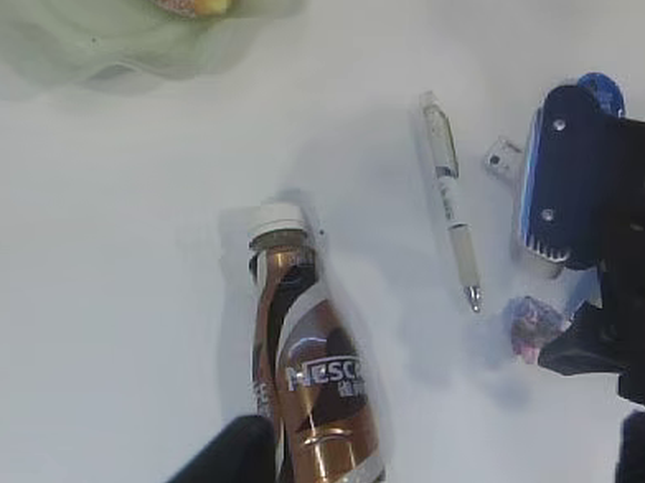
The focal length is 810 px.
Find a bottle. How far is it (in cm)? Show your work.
Pixel: (309, 383)
Edges: (252, 364), (354, 343)
Apparent span = sqrt((354 - 252)^2 + (364 - 343)^2) = 104 px
Actual span: about 5.4 cm
Distance from the camera = focal length * actual span / apparent span = 810 * 5.4 / 104 = 42.1 cm
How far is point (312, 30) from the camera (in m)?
0.533
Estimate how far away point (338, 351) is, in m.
0.424
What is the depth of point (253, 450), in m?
0.104
